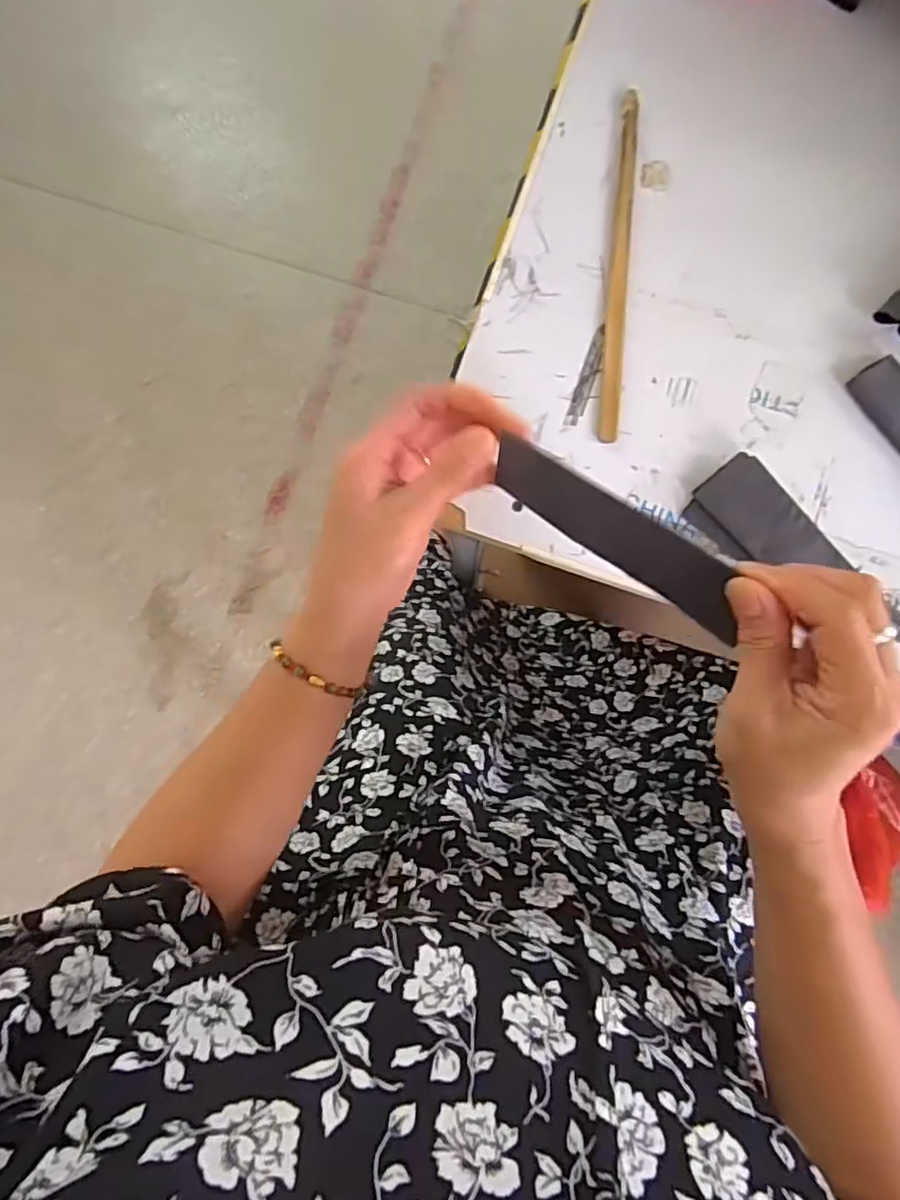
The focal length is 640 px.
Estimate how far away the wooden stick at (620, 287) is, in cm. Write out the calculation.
Endpoints: (629, 89), (607, 444)
Actual span ≈ 25.8 cm
Span in the image = √((629 − 607)² + (444 − 89)²) = 356 px
Depth = focal length × actual span / span in the image = 640 × 25.8 / 356 = 46.4 cm
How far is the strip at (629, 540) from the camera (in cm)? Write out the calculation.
Endpoints: (498, 453), (732, 612)
Actual span ≈ 14.1 cm
Span in the image = √((732 − 498)² + (612 − 453)²) = 283 px
Depth = focal length × actual span / span in the image = 640 × 14.1 / 283 = 31.9 cm
